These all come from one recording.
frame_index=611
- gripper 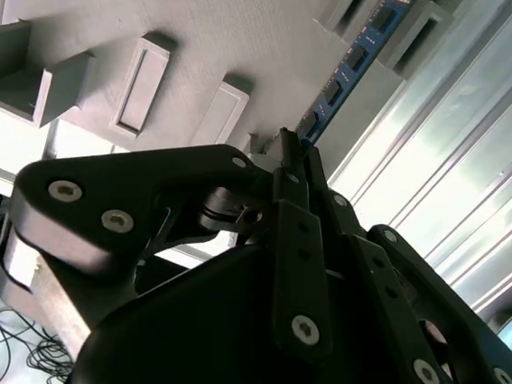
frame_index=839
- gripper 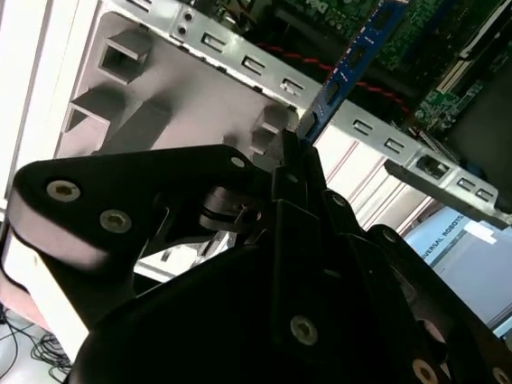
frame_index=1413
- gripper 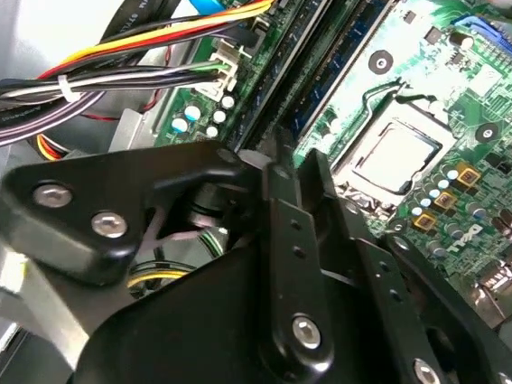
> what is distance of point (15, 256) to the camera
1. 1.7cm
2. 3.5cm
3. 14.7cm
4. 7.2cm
4.
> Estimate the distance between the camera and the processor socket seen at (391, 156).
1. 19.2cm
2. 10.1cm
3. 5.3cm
1.
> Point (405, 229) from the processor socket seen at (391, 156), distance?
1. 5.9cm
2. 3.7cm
1.
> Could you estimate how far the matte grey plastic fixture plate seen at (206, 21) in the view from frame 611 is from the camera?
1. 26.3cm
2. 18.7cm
2.
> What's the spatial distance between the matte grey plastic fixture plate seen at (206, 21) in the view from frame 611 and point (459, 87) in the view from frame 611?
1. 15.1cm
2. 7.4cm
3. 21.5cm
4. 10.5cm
1.
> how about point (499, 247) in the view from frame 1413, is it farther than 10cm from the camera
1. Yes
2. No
1.
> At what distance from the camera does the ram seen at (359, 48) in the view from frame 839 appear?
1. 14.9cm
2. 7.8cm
1.
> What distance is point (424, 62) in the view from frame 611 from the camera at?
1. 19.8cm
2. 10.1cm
1.
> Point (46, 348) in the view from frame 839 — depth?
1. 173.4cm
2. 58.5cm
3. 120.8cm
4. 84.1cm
1.
